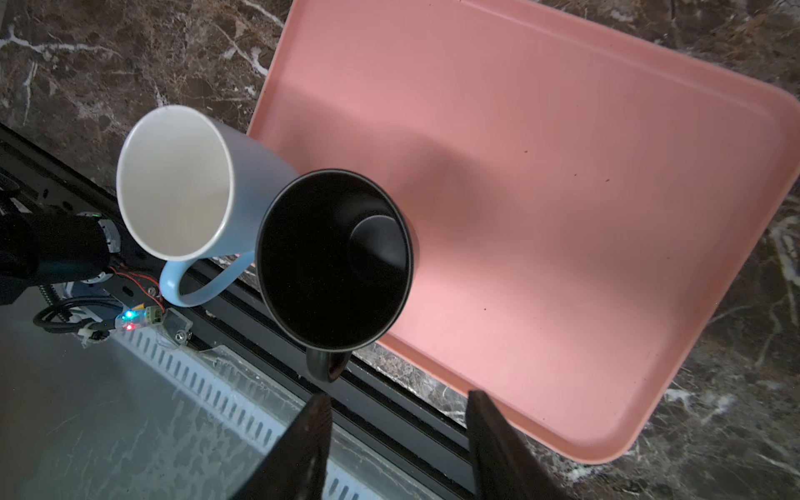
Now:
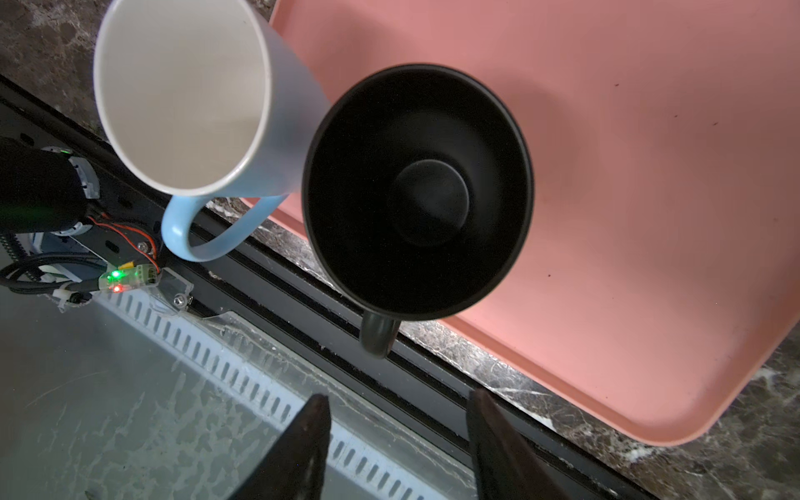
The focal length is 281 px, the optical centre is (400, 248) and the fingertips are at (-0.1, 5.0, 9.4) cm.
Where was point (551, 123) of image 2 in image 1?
[475, 183]
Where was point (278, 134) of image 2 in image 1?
[243, 213]
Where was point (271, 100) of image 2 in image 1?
[235, 192]
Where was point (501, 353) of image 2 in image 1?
[448, 380]
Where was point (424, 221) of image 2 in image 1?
[377, 266]
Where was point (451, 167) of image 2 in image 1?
[395, 220]
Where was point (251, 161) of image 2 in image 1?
[222, 234]
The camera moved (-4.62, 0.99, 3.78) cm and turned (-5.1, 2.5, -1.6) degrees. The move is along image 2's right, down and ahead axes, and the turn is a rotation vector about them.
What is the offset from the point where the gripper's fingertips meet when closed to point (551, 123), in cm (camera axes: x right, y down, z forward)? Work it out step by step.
Match in image 1: (475, 183)
Lens distortion: small
Corrected for the turn = (475, 183) rotated by (5.1, -2.5, 1.6) degrees = (466, 159)
Shift in x = 466 - 551 = -85 px
Pixels from centre = 466 - 400 = 66 px
Depth = (focal length * move right - pixels from centre * move ahead) / shift = (281 * (-4.62) - 66 * 3.78) / (-85) = (-1298.22 - 249.48) / (-85) = -1547.7 / (-85) = 18.2 cm
Right of the camera: about 9.9 cm
Down from the camera: about -7.6 cm
Offset = (right, down, depth) - fingertips = (9.9, -7.6, 18.2) - (-0.1, 5.0, 9.4) = (10.0, -12.6, 8.8) cm
Between the fingers? no
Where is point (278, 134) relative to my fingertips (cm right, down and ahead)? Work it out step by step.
Match in image 1: (243, 213)
Lens distortion: small
Corrected for the turn = (243, 213) rotated by (5.1, -2.5, 1.6) degrees = (225, 181)
Shift in x = 225 - 278 = -53 px
Pixels from centre = 225 - 400 = -175 px
Depth = (focal length * move right - pixels from centre * move ahead) / shift = (281 * (-4.62) - (-175) * 3.78) / (-53) = (-1298.22 - (-661.5)) / (-53) = -636.72 / (-53) = 12.0 cm
Right of the camera: about -5.2 cm
Down from the camera: about -4.6 cm
Offset = (right, down, depth) - fingertips = (-5.2, -4.6, 12.0) - (-0.1, 5.0, 9.4) = (-5.1, -9.6, 2.6) cm
Between the fingers? no
